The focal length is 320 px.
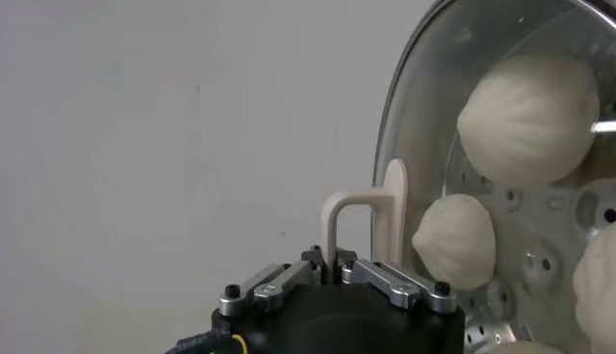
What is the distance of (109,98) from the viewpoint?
0.49 m

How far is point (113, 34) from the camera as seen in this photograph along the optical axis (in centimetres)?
48.7

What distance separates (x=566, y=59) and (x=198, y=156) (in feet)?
1.52

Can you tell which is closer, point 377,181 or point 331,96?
point 377,181

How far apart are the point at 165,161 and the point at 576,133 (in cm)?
50.6

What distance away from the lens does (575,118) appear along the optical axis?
15.4cm

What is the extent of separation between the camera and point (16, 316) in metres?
0.52

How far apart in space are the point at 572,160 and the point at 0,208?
2.395 feet

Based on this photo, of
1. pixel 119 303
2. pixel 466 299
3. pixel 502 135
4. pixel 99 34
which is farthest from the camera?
pixel 119 303

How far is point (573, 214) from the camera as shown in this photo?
178 millimetres

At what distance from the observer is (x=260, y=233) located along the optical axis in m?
0.52

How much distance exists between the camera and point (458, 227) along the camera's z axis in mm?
242

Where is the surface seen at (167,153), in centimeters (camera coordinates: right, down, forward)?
(-22.9, -4.2, 50.4)

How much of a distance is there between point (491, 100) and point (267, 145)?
0.37m

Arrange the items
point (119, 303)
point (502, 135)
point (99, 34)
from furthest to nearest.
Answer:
point (119, 303), point (99, 34), point (502, 135)

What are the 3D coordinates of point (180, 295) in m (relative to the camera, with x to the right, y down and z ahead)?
(-0.218, 0.193, 0.524)

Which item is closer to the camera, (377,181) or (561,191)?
(561,191)

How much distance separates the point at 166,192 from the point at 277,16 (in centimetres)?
33.0

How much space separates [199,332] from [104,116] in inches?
15.13

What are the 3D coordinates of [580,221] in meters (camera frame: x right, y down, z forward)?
(0.149, 0.023, 0.173)

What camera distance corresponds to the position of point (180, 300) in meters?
0.52

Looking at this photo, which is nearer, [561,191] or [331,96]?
[561,191]

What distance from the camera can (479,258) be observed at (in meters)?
0.24
